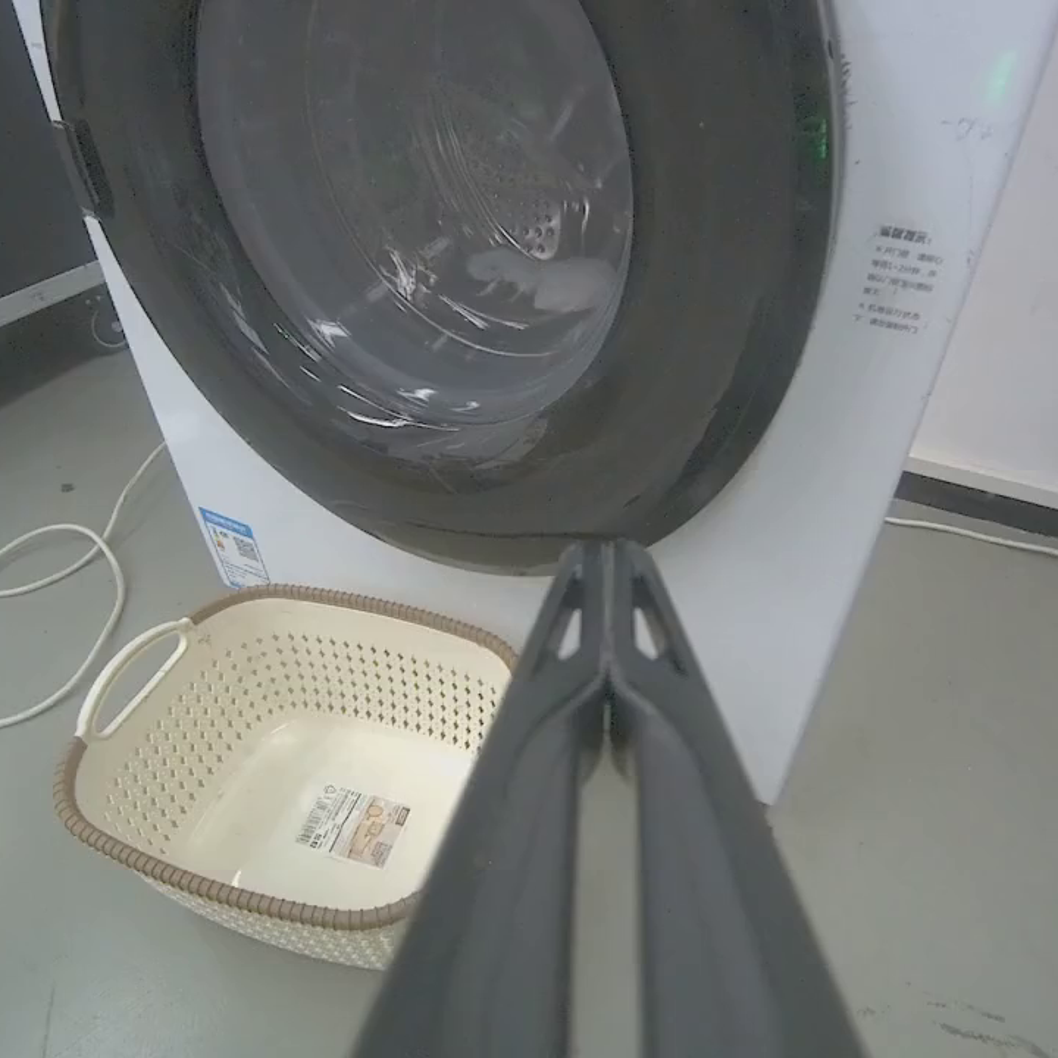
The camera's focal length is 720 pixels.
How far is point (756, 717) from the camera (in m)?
0.546
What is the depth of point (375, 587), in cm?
66.0
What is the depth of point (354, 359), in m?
0.525
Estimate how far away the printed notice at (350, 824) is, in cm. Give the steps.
Real span ≈ 8.2 cm
Endpoints: (308, 812), (397, 839)
Span in pixels = √((397 − 308)² + (839 − 812)²) = 93 px
Distance = focal length × real span / span in pixels = 720 × 8.2 / 93 = 63.5 cm
